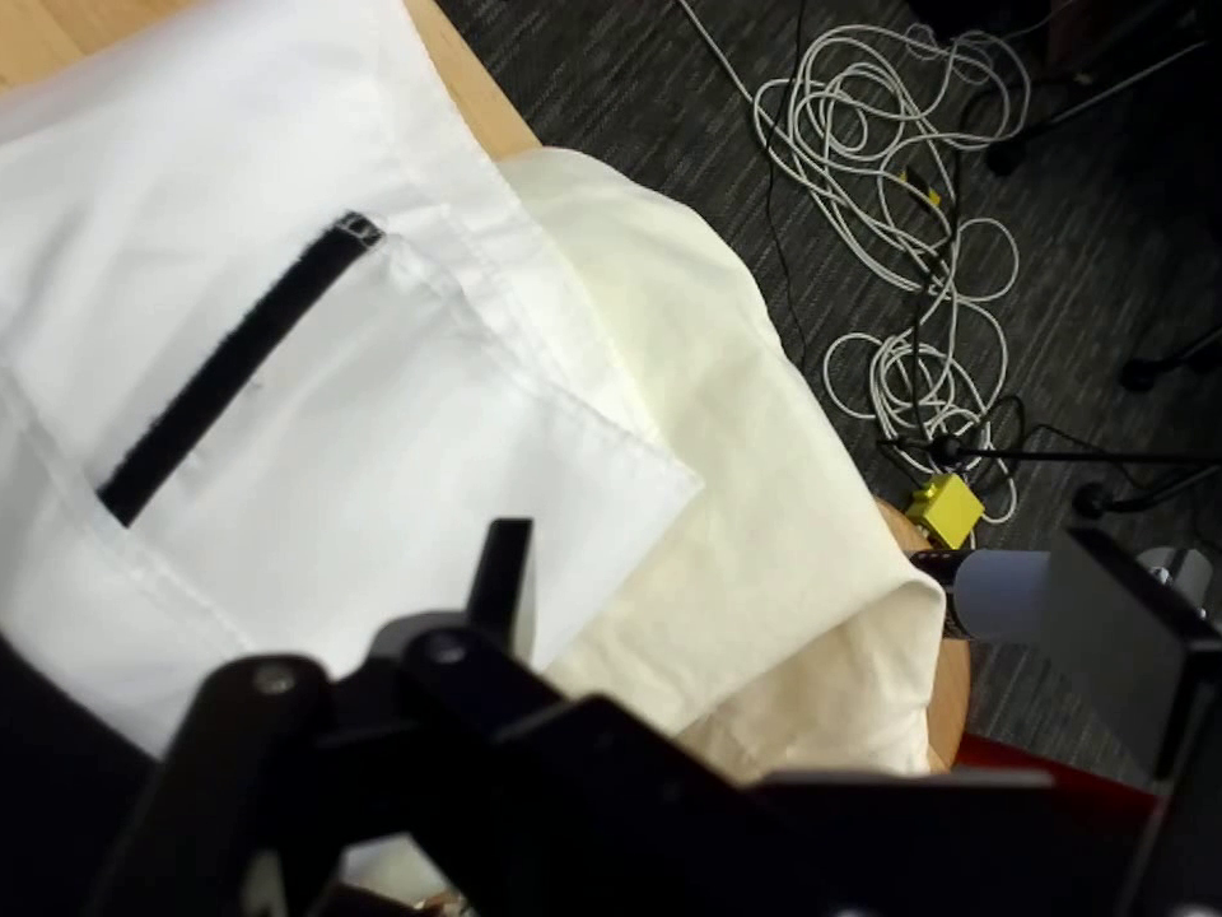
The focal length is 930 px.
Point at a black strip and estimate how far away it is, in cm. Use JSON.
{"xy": [234, 368], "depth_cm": 22.1}
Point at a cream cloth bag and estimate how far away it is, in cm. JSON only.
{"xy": [702, 381], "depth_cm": 33.5}
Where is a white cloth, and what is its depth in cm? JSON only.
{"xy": [382, 446], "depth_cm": 24.4}
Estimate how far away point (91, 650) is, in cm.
21.3
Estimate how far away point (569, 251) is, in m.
0.348
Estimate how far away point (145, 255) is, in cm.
26.5
